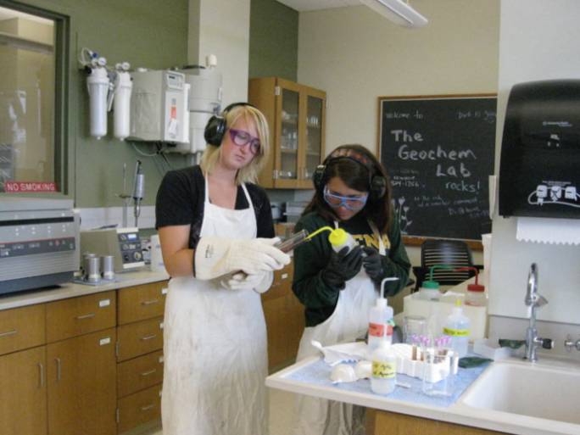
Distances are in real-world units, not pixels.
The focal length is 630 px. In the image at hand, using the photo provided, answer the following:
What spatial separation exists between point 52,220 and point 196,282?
3.73ft

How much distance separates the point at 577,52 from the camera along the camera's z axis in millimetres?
1932

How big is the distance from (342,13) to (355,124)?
1.03 metres

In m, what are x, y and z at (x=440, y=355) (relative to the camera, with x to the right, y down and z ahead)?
(0.40, 0.36, 1.67)

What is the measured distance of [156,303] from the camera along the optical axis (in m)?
3.46

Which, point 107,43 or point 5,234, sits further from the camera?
point 107,43

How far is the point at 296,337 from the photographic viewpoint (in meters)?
4.92

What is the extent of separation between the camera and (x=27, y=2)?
3391 millimetres

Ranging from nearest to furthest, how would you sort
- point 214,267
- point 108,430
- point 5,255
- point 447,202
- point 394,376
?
point 394,376 → point 214,267 → point 5,255 → point 108,430 → point 447,202

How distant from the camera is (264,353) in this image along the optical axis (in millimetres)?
2326

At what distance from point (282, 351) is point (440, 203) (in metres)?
1.93

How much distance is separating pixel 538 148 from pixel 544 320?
56 cm

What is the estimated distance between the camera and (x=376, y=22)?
571 centimetres

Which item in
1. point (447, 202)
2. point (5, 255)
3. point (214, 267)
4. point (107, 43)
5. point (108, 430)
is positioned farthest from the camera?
point (447, 202)

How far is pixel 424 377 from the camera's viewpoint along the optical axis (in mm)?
1604

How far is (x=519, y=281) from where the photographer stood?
201 centimetres

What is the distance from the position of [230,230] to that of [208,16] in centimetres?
285

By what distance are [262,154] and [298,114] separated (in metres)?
3.39

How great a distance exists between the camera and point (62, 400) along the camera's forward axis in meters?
2.99

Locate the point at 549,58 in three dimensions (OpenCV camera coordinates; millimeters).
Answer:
(801, -490, 1960)

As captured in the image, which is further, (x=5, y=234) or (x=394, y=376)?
(x=5, y=234)

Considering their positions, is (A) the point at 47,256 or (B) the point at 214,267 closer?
(B) the point at 214,267

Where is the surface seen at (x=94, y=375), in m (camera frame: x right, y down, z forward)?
(-0.96, 0.78, 3.13)
